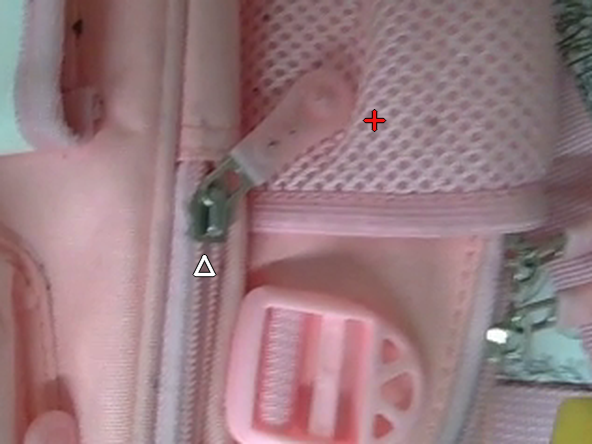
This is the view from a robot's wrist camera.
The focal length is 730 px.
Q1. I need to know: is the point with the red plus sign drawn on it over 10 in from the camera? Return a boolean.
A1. False

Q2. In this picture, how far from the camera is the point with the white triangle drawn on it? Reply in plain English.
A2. Roughly 6.1 in from the viewpoint.

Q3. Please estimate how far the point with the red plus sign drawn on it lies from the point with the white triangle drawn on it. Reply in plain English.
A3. Roughly 1.9 in.

